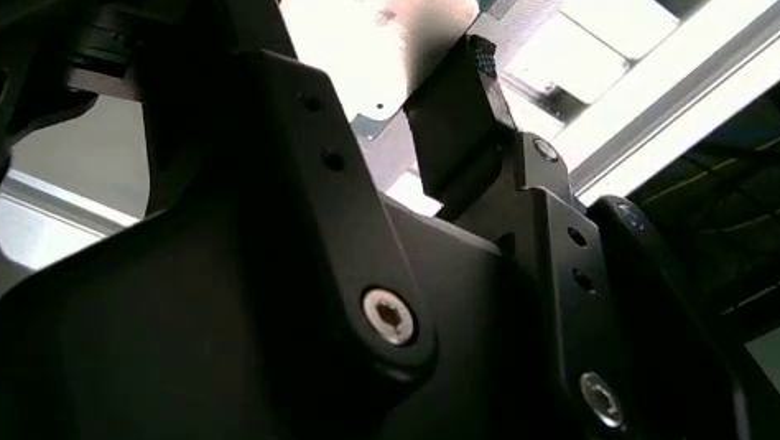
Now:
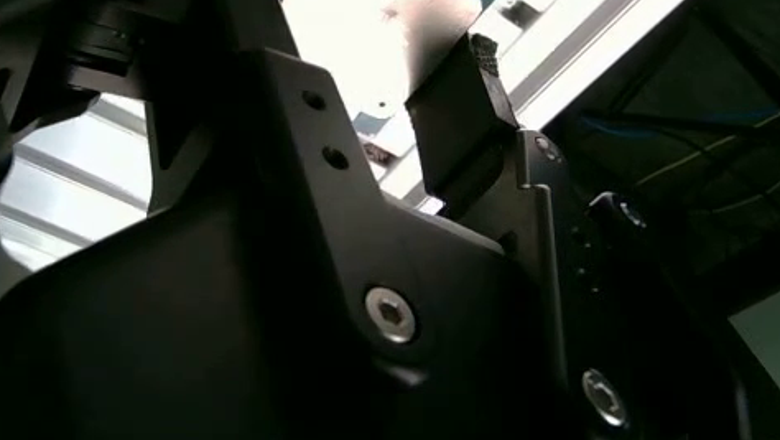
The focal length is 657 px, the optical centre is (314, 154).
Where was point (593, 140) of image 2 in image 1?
hidden
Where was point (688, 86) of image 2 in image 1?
hidden
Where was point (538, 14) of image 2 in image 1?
[585, 105]
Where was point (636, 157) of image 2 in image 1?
hidden
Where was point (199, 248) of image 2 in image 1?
on the gripper
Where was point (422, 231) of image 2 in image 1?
on the gripper
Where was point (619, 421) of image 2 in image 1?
on the gripper
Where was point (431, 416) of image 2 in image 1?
on the gripper
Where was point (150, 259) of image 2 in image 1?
on the gripper
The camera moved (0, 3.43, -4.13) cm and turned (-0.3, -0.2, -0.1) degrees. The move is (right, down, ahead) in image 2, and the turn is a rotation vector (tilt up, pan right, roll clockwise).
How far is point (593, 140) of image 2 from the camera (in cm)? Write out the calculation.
Match in image 1: hidden, so can't triangulate
Depth ≈ 130.4 cm
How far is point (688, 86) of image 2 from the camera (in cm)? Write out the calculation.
Match in image 1: hidden, so can't triangulate
Depth ≈ 120.6 cm
